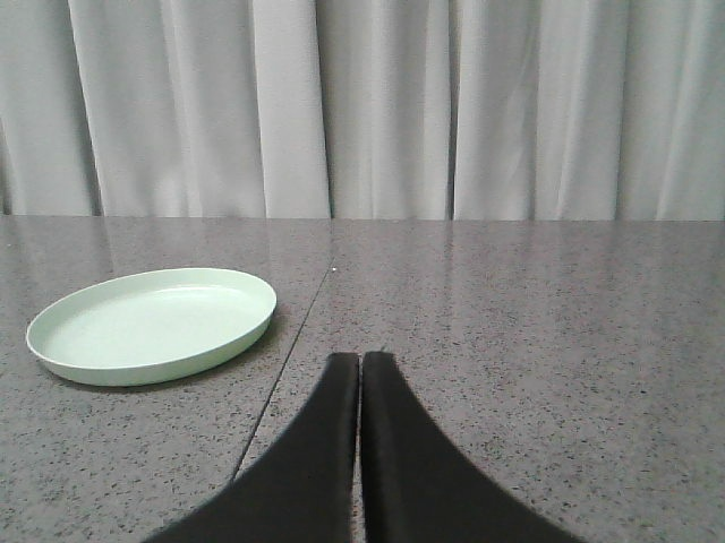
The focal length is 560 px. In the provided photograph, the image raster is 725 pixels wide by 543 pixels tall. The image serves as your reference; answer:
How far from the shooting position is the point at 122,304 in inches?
19.56

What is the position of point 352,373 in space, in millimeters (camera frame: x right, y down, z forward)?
(-2, 23, 102)

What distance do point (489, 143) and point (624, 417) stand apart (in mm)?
516

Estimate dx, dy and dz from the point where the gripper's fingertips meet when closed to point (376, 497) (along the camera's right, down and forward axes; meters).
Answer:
(0.001, 0.002, -0.047)

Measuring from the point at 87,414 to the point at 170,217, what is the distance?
0.512 meters

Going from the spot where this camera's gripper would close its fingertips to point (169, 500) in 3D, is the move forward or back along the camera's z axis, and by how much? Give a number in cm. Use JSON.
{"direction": "forward", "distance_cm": 14.9}

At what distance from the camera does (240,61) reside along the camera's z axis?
76.7cm

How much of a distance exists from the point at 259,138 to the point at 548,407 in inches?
22.83

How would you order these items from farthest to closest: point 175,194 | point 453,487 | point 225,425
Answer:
point 175,194, point 225,425, point 453,487

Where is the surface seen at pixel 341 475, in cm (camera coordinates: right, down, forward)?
(-0.3, 2.9, 7.1)

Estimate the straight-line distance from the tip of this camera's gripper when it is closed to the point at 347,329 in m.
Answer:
0.336

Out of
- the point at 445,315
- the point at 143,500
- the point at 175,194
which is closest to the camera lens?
the point at 143,500

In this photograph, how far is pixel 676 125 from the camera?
2.472 feet

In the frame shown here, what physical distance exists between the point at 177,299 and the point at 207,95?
1.214 ft

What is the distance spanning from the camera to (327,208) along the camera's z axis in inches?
31.86

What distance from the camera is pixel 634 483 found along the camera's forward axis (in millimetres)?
286

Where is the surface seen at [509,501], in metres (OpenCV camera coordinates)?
(0.017, 0.030, 0.066)

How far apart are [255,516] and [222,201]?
0.785m

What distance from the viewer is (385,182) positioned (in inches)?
31.46

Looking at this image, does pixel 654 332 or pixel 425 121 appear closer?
pixel 654 332

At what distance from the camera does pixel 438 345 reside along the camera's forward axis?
427 millimetres

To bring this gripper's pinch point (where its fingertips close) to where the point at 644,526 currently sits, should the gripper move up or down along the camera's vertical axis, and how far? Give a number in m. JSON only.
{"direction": "down", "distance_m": 0.098}

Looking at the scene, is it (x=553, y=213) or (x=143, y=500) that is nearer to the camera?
(x=143, y=500)

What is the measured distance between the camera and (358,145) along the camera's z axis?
79.8 centimetres

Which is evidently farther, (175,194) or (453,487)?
(175,194)

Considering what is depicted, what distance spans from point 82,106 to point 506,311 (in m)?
0.669

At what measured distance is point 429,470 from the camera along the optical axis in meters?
0.073
